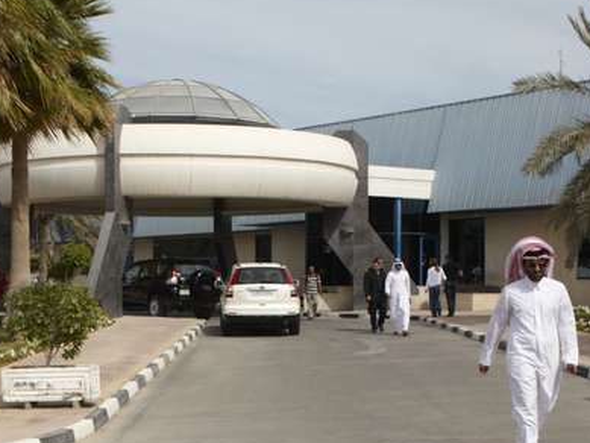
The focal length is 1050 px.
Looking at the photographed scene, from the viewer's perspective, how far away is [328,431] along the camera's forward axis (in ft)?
33.4

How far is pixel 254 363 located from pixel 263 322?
6.53 m

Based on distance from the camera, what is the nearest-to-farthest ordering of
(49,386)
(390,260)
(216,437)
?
(216,437) → (49,386) → (390,260)

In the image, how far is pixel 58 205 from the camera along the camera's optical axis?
38.7m

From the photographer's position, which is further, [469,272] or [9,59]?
[469,272]

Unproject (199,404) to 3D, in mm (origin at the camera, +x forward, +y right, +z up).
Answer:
(12539, -1140, -2179)

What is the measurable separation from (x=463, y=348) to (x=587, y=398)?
26.8ft

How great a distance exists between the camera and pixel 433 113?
4480 centimetres

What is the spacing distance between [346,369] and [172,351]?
159 inches

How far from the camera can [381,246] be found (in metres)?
38.2

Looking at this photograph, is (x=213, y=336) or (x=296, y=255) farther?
(x=296, y=255)

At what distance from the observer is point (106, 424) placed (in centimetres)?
1104

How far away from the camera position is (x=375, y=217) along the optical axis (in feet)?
153

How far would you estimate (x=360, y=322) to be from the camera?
1264 inches

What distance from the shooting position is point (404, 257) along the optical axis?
4538 cm

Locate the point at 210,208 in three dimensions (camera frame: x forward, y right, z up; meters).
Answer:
(43.63, -3.53, 0.54)

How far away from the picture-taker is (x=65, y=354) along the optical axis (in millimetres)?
12871

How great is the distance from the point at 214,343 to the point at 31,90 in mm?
6801

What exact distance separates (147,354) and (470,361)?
223 inches

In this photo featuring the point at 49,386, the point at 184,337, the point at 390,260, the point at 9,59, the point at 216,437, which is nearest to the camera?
the point at 216,437

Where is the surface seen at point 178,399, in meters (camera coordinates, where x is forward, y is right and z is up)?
(13.05, -1.45, -2.21)

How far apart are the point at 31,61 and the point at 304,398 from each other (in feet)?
28.9

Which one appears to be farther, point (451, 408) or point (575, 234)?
point (575, 234)
